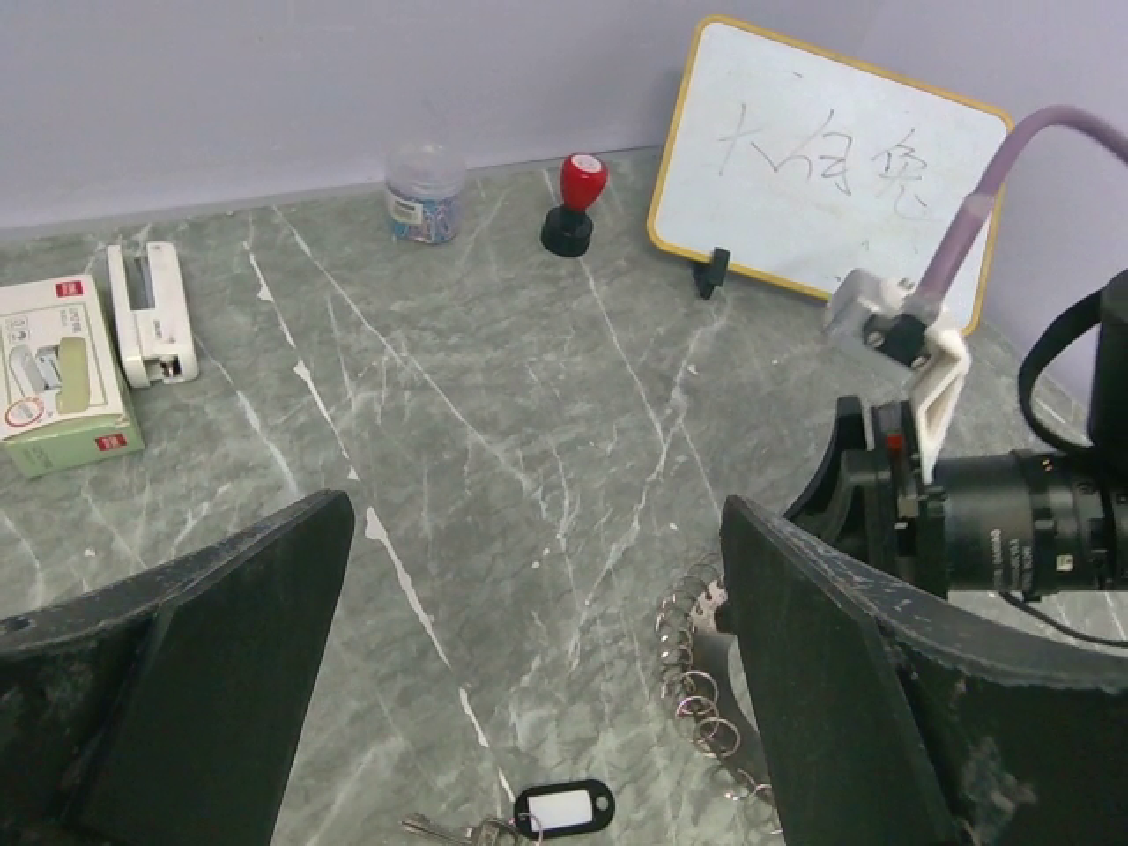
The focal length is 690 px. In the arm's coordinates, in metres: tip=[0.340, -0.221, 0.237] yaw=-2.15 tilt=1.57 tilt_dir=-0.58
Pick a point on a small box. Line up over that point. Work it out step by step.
Small box: at (64, 400)
Where the gripper would land: (452, 773)
Offset right in the picture ≈ -0.217 m
Offset up in the picture ≈ 0.146 m
Picture right, in the arm's axes = (cos(yaw), sin(yaw)) = (cos(-2.15), sin(-2.15)) = (-0.547, -0.837)
Picture up, in the arm's axes = (-sin(yaw), cos(yaw)) = (0.837, -0.547)
Move = offset right · picture right + offset up · picture up = -0.217 · (-0.547, -0.837) + 0.146 · (0.837, -0.547) = (0.241, 0.102) m
Goal = tip + move = (0.340, -0.221) + (0.241, 0.102) = (0.581, -0.119) m
Distance to move = √(0.241² + 0.102²) = 0.262 m
Lined up before the move (within 0.02 m)? 0.262 ≥ 0.02, so no
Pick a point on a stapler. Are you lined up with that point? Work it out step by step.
Stapler: at (154, 333)
Where the gripper would land: (452, 773)
Offset right in the picture ≈ -0.199 m
Offset up in the picture ≈ 0.208 m
Picture right, in the arm's axes = (cos(yaw), sin(yaw)) = (cos(-2.15), sin(-2.15)) = (-0.547, -0.837)
Picture up, in the arm's axes = (-sin(yaw), cos(yaw)) = (0.837, -0.547)
Move = offset right · picture right + offset up · picture up = -0.199 · (-0.547, -0.837) + 0.208 · (0.837, -0.547) = (0.283, 0.053) m
Goal = tip + move = (0.340, -0.221) + (0.283, 0.053) = (0.623, -0.168) m
Distance to move = √(0.283² + 0.053²) = 0.288 m
Lined up (within 0.02 m)? 0.288 ≥ 0.02, so no
